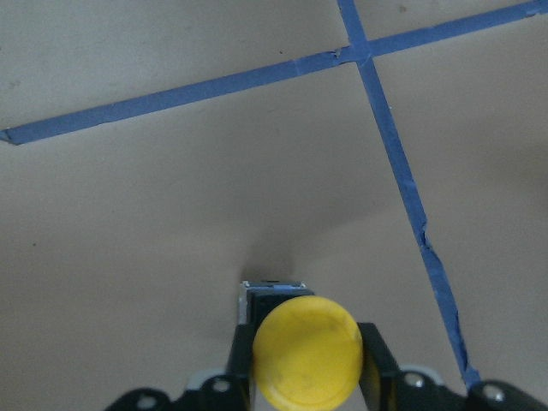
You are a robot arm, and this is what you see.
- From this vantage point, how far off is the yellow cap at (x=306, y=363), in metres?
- 0.134 metres
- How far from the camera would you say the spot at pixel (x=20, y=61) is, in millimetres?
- 214 millimetres
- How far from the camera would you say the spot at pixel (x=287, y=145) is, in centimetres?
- 22.1 centimetres
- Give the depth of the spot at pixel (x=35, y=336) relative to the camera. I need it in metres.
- 0.198 metres
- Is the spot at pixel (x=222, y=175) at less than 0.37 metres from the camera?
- yes
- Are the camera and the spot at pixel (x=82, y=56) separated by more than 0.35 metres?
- no
